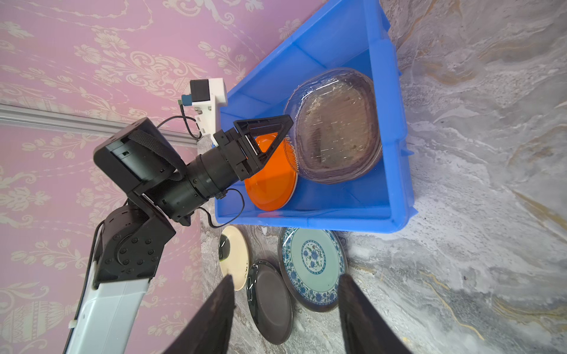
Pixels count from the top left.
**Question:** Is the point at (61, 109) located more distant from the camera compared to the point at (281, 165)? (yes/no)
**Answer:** yes

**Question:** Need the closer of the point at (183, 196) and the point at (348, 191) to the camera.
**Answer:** the point at (183, 196)

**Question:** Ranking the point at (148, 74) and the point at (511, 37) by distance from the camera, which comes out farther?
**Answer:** the point at (148, 74)

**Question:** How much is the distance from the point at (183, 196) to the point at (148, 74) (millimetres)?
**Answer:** 363 millimeters

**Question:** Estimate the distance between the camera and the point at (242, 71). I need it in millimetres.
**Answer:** 479 millimeters

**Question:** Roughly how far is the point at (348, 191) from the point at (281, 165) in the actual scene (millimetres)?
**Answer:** 142 millimeters

